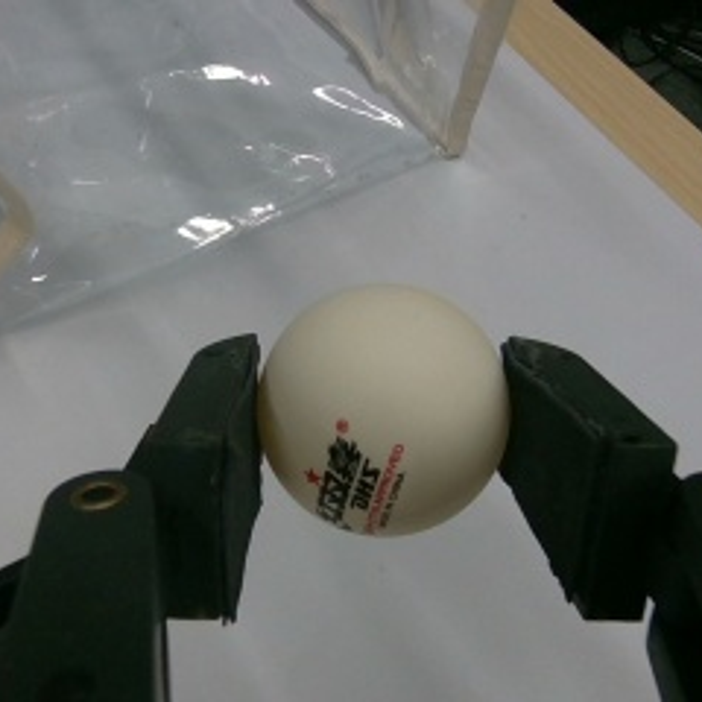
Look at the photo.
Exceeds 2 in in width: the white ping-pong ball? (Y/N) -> N
